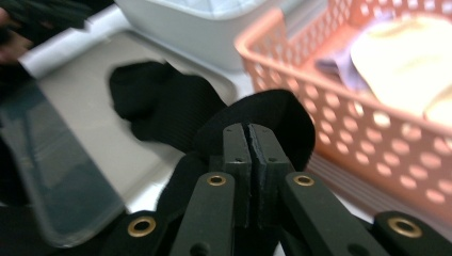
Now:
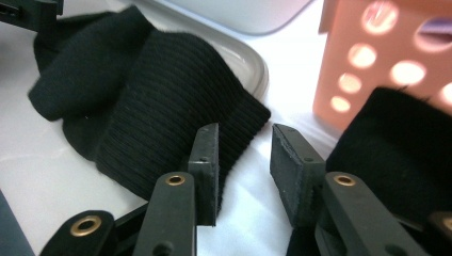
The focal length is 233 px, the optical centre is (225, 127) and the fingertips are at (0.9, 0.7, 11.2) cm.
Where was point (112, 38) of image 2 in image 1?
[151, 74]
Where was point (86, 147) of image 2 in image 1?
[143, 138]
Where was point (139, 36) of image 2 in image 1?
[168, 75]
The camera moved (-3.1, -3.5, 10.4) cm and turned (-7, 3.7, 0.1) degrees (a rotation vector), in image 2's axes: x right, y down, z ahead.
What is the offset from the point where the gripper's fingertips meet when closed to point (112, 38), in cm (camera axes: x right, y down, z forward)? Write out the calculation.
In image 1: (151, 74)
Lens distortion: small
Corrected for the turn = (151, 74) rotated by (7, -3.7, -0.1) degrees = (131, 42)
Disparity in x = 131 - 112 = 19 px
Pixels from centre = 131 - 225 = -94 px
Depth = (focal length · move right - pixels from centre · move ahead) / disparity = (233 · (-3.1) - (-94) · 10.4) / 19 = (-722.3 - (-977.6)) / 19 = 255.3 / 19 = 13.4 cm
Right of the camera = (x - centre x) · depth / focal length = (112 - 225) · 13.4 / 233 = -6.5 cm
Down from the camera = (y - centre y) · depth / focal length = (38 - 127) · 13.4 / 233 = -5.1 cm
From the fingertips = (right, down, depth) - fingertips = (-6.5, -5.1, 13.4) - (0.9, 0.7, 11.2) = (-7.4, -5.8, 2.2) cm
Would closing now pinch that exact spot? no
